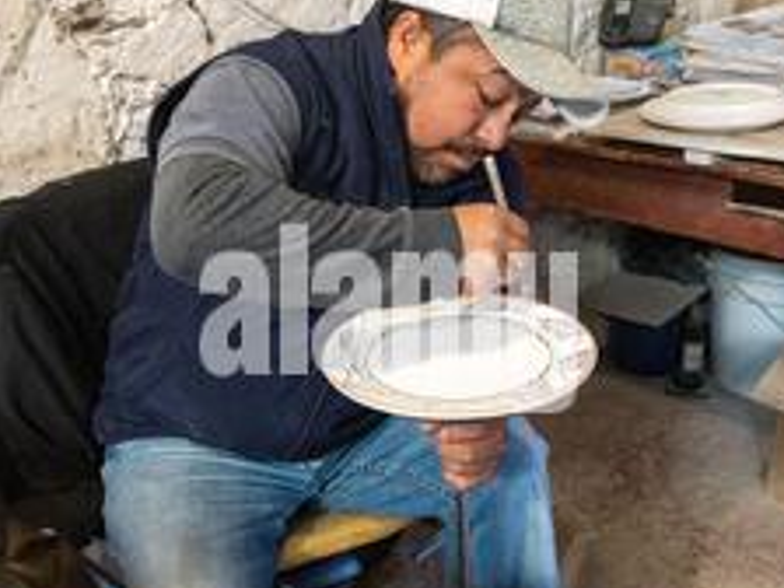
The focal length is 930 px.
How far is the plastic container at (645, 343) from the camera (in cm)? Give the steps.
Endpoints: (603, 347), (684, 346)
Actual size ≈ 22.5 cm
Size in the image = sqrt((684 - 603)^2 + (347 - 346)^2) = 81 px
Depth = focal length * actual size / size in the image = 930 * 22.5 / 81 = 258.3 cm
